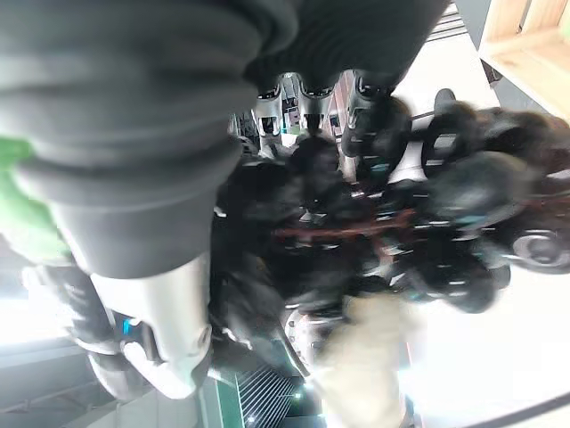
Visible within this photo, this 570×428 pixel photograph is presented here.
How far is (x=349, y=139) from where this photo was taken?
15.1 cm

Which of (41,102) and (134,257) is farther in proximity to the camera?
(134,257)

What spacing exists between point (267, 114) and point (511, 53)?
1.876 feet

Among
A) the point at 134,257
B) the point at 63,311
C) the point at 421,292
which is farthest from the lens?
the point at 421,292

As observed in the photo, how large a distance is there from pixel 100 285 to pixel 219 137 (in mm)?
52

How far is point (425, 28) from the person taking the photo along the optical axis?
75 millimetres

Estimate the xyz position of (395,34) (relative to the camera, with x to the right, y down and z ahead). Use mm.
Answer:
(35, -54, 78)

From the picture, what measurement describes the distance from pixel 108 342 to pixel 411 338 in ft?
0.490

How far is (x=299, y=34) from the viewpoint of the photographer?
76 millimetres

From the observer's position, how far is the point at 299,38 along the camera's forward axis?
77mm

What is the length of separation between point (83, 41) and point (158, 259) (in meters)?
0.045

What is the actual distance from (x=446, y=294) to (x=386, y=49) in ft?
0.351

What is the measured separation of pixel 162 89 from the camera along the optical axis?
0.046m

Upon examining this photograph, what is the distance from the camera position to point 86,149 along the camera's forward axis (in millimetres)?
49

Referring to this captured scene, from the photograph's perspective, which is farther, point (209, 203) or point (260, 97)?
point (260, 97)

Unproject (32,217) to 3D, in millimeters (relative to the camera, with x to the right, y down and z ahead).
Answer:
(-79, -4, 93)

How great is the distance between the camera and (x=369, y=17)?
0.075 meters

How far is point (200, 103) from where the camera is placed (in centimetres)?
5.1

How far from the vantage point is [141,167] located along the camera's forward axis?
53 mm

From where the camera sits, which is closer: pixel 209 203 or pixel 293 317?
pixel 209 203

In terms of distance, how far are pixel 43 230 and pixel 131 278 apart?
0.049 meters

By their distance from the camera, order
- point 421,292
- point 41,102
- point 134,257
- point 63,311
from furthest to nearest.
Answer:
point 421,292
point 63,311
point 134,257
point 41,102

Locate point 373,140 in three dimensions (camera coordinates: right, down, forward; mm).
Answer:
(52, -44, 143)
